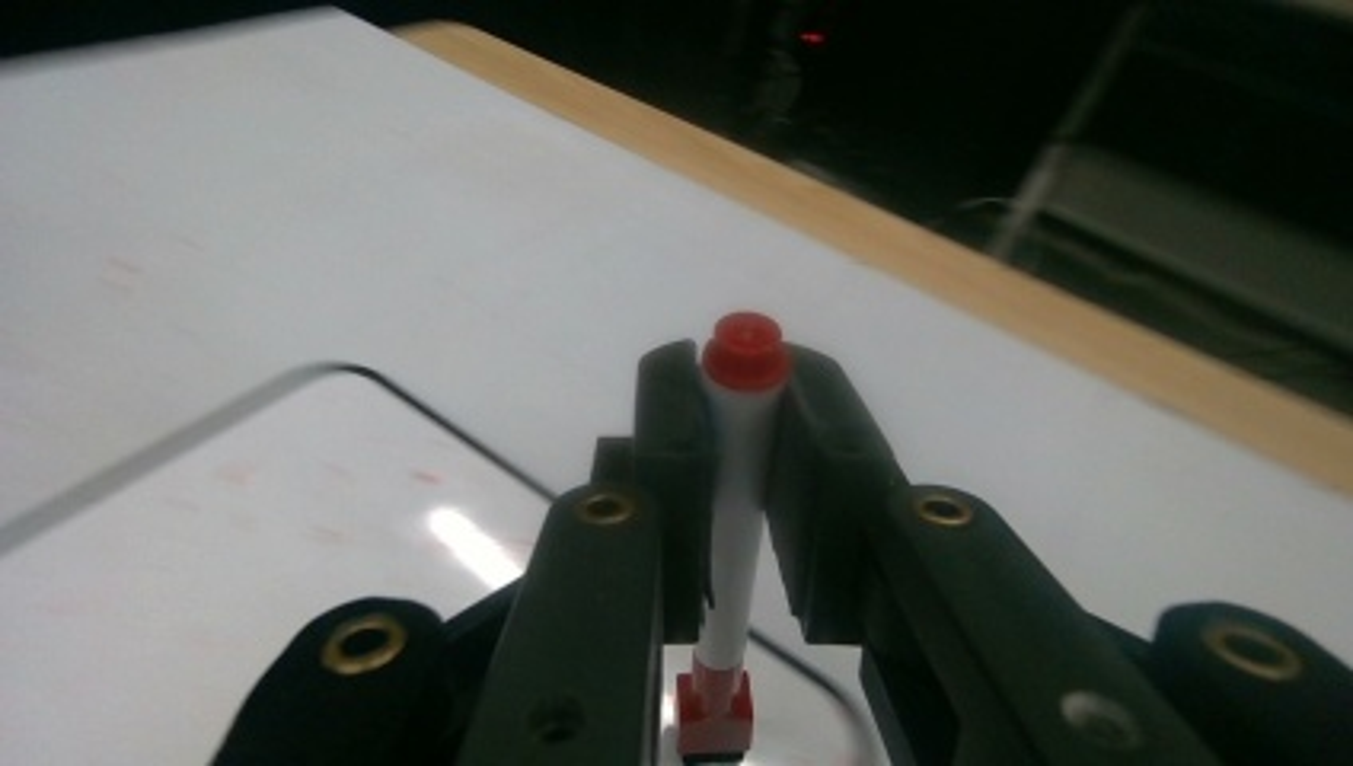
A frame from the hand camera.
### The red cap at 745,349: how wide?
0.011 metres

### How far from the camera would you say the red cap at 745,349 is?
0.089 metres

